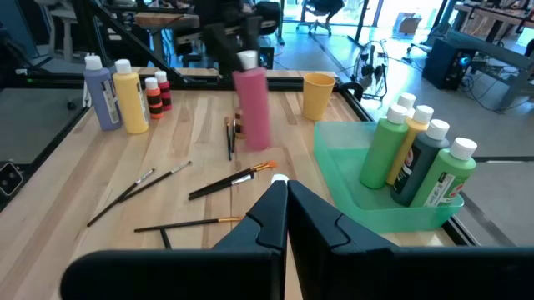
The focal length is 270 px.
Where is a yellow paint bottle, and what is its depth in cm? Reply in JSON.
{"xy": [132, 105], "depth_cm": 57.6}
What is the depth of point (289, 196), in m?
0.092
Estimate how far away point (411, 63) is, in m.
3.669
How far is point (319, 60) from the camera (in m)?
3.456
